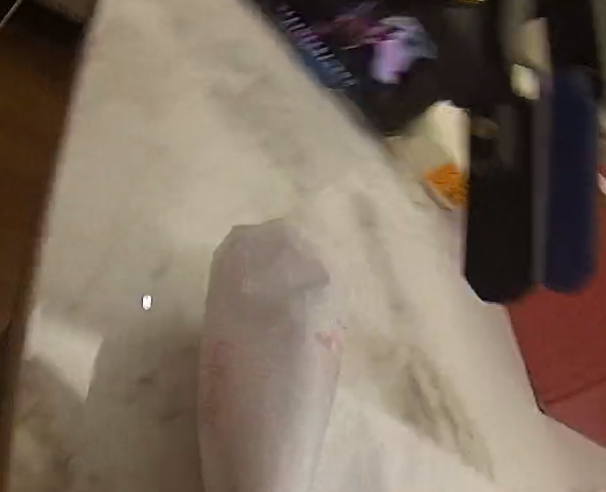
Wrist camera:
Estimate the distance that separates point column 407, row 108 and point column 303, row 429.
(A) 33.0 centimetres
(B) 63.7 centimetres
A

Estimate the distance from the camera to point column 303, row 429.
(A) 25.9 centimetres
(B) 13.9 centimetres
B

From this vantage point, how far off is point column 463, row 486?
(A) 27.6 centimetres
(B) 41.1 centimetres
A

Which sits in front relative to the camera, point column 563, row 431 or point column 44, row 132?
(A) point column 563, row 431
(B) point column 44, row 132
A

Which is at a greater distance from the camera, point column 561, row 254 or point column 407, row 108?
(A) point column 561, row 254
(B) point column 407, row 108
B

